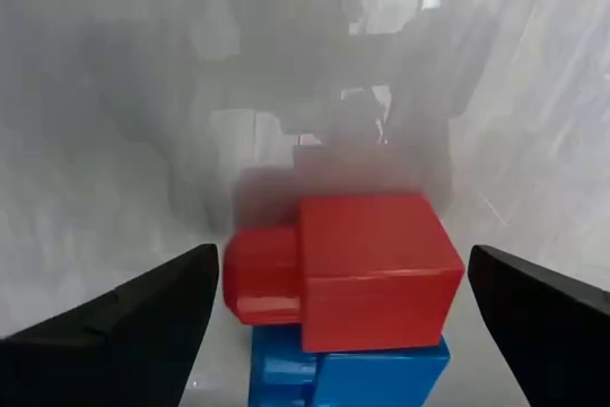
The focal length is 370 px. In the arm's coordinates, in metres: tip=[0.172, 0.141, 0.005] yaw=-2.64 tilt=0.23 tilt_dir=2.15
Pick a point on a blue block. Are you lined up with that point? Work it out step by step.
Blue block: at (351, 367)
Where the gripper would land: (344, 266)
Error right in the image ≈ 0.002 m
Error up in the image ≈ -0.027 m
Image right, in the arm's axes = (cos(yaw), sin(yaw)) = (cos(-2.64), sin(-2.64)) = (-0.877, -0.481)
Image up, in the arm's axes = (-sin(yaw), cos(yaw)) = (0.481, -0.877)
Move = error right × image right + error up × image up = 0.002 × (-0.877, -0.481) + (-0.027) × (0.481, -0.877) = (-0.015, 0.023) m
New position = tip + move = (0.172, 0.141) + (-0.015, 0.023) = (0.157, 0.164) m
Length of the move = √((-0.015)² + 0.023²) = 0.027 m
Lined up (within 0.02 m)? 0.027 ≥ 0.02, so no
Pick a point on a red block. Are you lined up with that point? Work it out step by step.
Red block: at (374, 271)
Where the gripper would land: (344, 266)
Error right in the image ≈ 0.005 m
Error up in the image ≈ 0.012 m
Image right, in the arm's axes = (cos(yaw), sin(yaw)) = (cos(-2.64), sin(-2.64)) = (-0.877, -0.481)
Image up, in the arm's axes = (-sin(yaw), cos(yaw)) = (0.481, -0.877)
Move = error right × image right + error up × image up = 0.005 × (-0.877, -0.481) + 0.012 × (0.481, -0.877) = (0.001, -0.013) m
New position = tip + move = (0.172, 0.141) + (0.001, -0.013) = (0.173, 0.128) m
Length of the move = √(0.001² + (-0.013)²) = 0.013 m
Lined up (within 0.02 m)? 0.013 < 0.02, so yes
